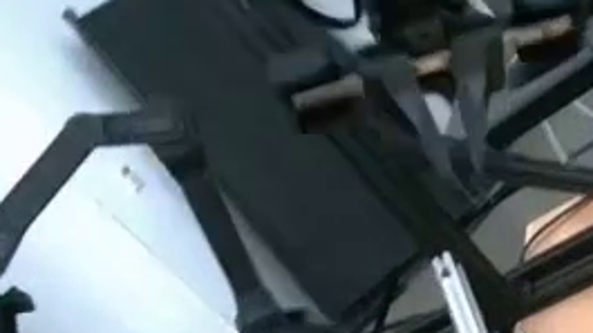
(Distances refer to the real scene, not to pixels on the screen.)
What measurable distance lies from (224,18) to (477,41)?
0.315m

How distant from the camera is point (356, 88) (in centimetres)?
42.9

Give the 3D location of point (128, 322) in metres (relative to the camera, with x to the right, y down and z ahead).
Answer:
(-0.762, 0.727, 3.387)

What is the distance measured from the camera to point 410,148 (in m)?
0.672

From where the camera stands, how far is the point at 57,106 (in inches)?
127.55

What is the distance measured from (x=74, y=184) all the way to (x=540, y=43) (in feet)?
9.587

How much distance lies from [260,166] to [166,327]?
85.3cm

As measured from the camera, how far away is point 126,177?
3.251 metres

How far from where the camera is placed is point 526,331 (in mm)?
693

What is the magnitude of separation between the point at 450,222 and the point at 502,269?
10.2cm

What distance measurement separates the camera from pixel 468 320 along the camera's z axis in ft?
2.222

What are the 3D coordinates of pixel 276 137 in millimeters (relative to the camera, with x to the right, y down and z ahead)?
(-78, -122, 3339)

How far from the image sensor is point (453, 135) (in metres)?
0.406

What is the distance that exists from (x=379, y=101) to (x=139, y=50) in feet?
9.883

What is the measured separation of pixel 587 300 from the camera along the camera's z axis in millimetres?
659

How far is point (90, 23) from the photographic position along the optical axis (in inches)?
129.83

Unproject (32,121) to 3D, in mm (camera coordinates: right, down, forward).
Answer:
(-1080, -173, 3185)

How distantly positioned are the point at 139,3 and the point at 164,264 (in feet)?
3.816
